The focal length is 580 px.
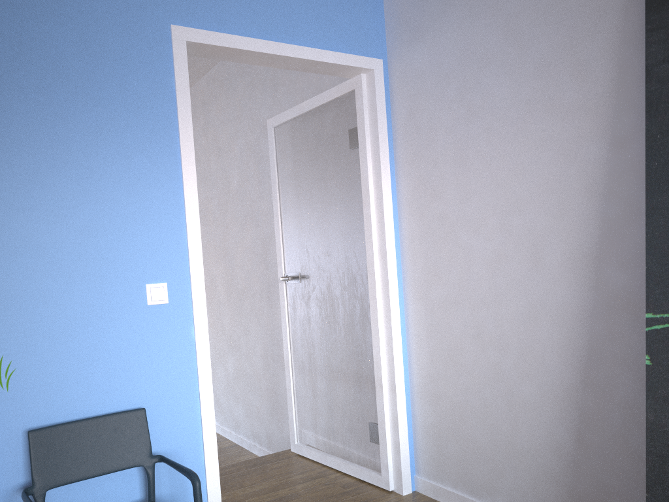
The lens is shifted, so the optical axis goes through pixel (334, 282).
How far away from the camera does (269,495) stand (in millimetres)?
2953

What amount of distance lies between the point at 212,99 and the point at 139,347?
314 centimetres

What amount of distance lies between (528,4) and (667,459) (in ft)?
5.31

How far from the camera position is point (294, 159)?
3.37 meters

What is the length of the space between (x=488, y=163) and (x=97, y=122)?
151 cm

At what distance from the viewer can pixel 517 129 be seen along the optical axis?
2211mm

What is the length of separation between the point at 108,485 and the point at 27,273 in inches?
32.2

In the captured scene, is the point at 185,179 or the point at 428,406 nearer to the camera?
the point at 185,179

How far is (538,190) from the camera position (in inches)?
84.6

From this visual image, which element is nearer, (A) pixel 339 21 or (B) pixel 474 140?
(B) pixel 474 140

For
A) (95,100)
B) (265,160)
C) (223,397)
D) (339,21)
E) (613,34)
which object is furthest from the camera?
(223,397)

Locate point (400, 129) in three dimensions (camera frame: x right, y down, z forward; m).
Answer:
(0.32, -0.74, 2.79)

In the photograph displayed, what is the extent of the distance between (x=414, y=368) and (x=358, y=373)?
13.0 inches

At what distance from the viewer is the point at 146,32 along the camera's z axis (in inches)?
87.1

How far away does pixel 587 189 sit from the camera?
6.51 ft

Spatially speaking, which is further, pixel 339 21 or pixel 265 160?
pixel 265 160

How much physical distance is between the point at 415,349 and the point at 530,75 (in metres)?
1.33

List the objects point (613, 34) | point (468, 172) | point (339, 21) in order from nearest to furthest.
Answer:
point (613, 34) < point (468, 172) < point (339, 21)

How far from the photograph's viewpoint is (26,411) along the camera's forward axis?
6.48ft

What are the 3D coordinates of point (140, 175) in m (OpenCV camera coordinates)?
(-0.74, -0.41, 2.19)

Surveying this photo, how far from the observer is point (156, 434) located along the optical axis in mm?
2209

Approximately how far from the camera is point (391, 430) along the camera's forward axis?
287 cm

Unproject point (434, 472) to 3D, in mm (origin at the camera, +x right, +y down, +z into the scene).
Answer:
(477, 909, 2769)
